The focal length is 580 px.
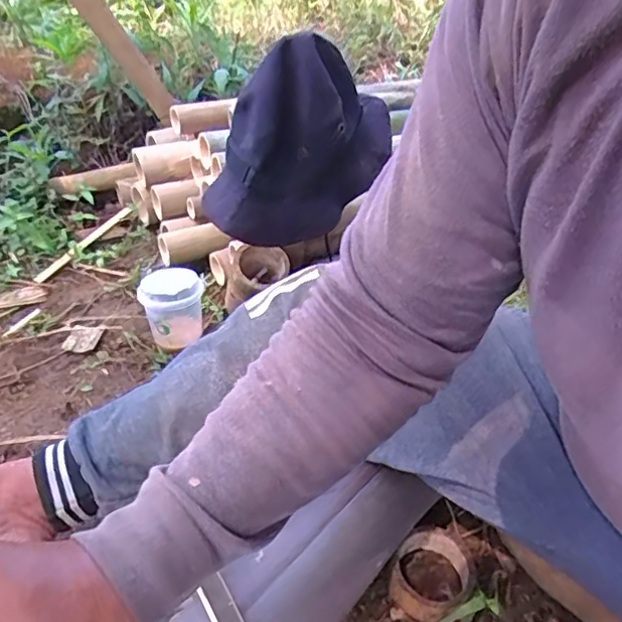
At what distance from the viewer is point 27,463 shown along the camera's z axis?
1.895 feet

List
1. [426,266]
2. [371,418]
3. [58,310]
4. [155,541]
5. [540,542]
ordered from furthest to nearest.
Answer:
[58,310] > [540,542] > [371,418] > [426,266] > [155,541]

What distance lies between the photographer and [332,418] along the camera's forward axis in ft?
1.074

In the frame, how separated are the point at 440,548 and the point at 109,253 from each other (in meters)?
0.728

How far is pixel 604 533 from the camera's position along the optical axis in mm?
391

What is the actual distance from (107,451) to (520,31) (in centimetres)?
50.2

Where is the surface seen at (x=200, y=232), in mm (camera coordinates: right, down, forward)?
(-184, -130, 968)

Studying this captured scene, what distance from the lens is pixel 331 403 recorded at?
0.328 metres

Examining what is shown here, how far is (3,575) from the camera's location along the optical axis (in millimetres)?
242

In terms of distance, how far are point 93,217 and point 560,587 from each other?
0.941 meters

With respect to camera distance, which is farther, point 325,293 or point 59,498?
point 59,498

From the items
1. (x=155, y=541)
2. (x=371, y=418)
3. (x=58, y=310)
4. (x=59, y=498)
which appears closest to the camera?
(x=155, y=541)

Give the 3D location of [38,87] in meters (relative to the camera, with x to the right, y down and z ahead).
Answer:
(-0.550, -0.453, 1.171)

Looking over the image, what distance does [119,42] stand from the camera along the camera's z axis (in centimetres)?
104.7

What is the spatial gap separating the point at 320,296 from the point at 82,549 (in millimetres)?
189

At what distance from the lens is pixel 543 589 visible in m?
0.584

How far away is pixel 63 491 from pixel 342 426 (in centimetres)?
36.7

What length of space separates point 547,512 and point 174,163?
85.0cm

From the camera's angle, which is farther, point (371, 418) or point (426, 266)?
point (371, 418)

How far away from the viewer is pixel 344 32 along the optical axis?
1.645 meters

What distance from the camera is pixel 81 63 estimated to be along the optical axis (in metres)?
1.216

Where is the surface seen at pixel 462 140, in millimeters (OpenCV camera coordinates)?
(72, -81, 274)

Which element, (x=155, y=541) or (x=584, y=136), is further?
(x=155, y=541)
